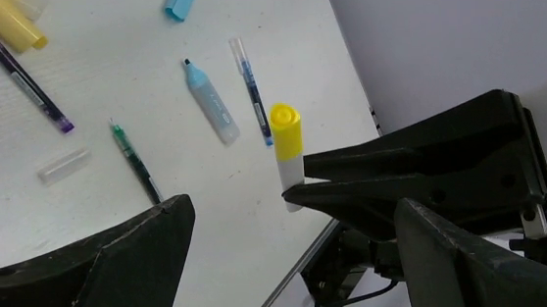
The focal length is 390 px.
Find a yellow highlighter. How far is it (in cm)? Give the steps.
Location: (284, 116)
Endpoints: (274, 148), (302, 145)
Size in the image = sqrt((302 - 274)^2 + (148 - 145)^2) = 28 px
Physical size ≈ 1.2 cm
Depth = focal length * physical size / size in the image = 390 * 1.2 / 28 = 16.7 cm
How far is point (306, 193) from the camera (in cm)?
20.6
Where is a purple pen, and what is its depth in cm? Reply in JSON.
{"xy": [55, 118], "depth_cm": 31.5}
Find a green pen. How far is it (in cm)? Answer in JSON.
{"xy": [121, 137], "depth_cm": 35.7}
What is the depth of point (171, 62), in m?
0.410
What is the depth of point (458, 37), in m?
0.636
